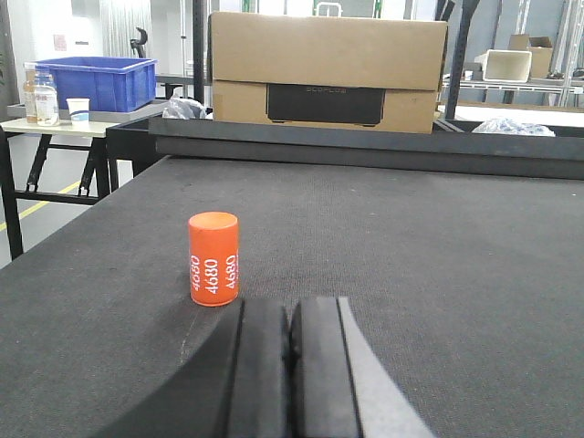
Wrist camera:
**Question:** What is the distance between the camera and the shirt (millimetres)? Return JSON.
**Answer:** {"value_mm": null}

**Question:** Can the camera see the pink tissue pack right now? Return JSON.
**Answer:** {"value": false}

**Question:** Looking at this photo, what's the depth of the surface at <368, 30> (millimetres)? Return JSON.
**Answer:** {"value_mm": 854}

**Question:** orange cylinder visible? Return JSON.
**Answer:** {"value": true}

